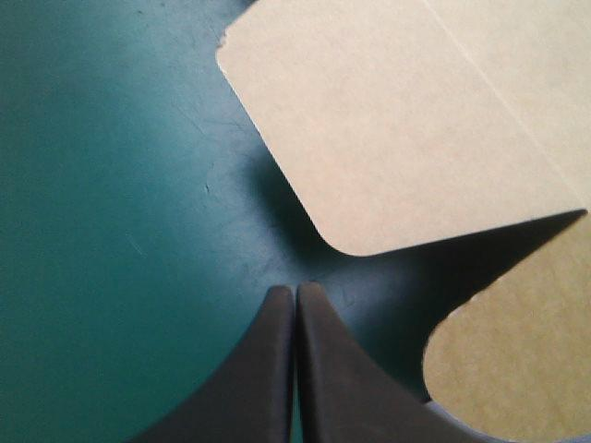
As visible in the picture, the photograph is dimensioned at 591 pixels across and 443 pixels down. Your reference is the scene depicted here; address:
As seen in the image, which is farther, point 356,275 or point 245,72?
point 356,275

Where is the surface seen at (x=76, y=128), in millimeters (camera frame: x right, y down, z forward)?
(-134, -44, 286)

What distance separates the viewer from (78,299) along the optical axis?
262 mm

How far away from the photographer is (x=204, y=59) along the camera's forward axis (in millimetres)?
305

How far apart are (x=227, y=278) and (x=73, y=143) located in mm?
127

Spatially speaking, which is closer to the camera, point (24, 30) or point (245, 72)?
point (245, 72)

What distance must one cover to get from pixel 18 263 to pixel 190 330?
0.348 feet

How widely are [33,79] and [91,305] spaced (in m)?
0.15

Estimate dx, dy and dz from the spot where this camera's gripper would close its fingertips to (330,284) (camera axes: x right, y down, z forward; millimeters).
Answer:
(22, 20, 155)

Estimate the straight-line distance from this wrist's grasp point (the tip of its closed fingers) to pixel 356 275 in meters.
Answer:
0.16

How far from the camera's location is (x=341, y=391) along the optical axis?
0.232 feet

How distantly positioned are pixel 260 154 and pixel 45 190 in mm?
130

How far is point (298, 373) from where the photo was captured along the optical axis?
0.11 meters

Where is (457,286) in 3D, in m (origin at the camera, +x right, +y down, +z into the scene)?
(0.101, 0.054, 0.281)

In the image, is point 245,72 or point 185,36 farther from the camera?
point 185,36

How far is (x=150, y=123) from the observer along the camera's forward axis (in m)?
0.29

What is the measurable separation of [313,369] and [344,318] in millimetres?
198

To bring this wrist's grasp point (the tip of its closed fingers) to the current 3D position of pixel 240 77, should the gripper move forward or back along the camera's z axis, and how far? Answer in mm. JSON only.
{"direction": "forward", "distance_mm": 70}

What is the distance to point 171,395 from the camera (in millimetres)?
253

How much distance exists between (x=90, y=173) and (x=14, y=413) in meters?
0.14

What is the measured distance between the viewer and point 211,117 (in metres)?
0.30

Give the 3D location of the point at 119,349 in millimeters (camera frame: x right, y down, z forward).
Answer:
(-96, 84, 257)

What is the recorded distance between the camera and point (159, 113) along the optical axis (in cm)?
29.4

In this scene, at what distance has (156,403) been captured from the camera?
25.2cm

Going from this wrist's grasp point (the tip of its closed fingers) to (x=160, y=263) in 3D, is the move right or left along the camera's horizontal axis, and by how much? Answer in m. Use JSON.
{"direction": "left", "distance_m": 0.079}
